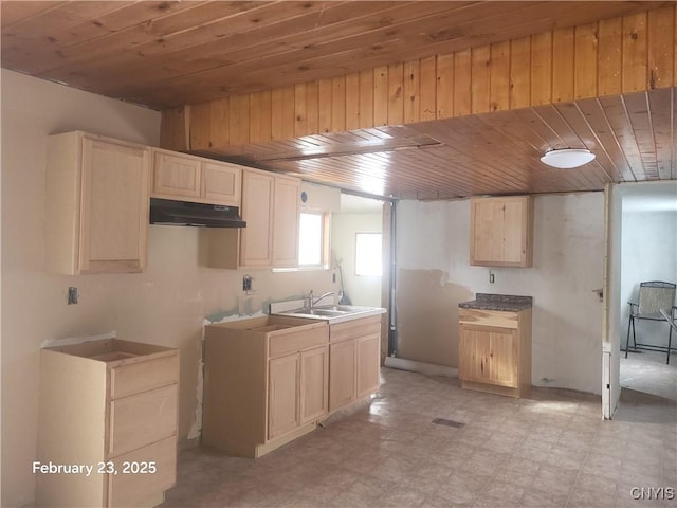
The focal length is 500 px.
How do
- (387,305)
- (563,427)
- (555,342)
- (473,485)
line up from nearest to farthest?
(473,485), (563,427), (555,342), (387,305)

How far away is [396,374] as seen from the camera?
596cm

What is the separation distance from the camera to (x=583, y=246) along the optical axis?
5211mm

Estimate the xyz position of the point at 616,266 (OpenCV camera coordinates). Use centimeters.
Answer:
(259, 11, 464)

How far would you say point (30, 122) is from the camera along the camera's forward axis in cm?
267

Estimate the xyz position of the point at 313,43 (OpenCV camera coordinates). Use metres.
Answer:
(-0.11, -0.92, 2.18)

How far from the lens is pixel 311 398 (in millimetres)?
3898

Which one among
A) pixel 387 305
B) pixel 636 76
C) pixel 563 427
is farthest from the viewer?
pixel 387 305

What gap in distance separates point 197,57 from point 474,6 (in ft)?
4.24

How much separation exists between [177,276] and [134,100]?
119 cm

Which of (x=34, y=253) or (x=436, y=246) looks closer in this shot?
(x=34, y=253)

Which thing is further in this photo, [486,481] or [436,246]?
[436,246]

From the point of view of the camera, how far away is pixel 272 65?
246 centimetres

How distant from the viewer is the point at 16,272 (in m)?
2.61

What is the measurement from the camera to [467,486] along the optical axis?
3094 mm

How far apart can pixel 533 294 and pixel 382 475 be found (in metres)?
3.06

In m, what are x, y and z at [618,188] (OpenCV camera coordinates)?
(2.50, -0.58, 4.45)

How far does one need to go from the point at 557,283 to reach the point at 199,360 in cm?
378

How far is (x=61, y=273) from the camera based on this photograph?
2.65 meters

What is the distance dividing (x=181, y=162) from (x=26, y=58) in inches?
37.5

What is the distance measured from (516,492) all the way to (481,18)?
264 centimetres

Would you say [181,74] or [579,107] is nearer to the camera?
[579,107]

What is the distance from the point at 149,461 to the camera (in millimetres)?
2664
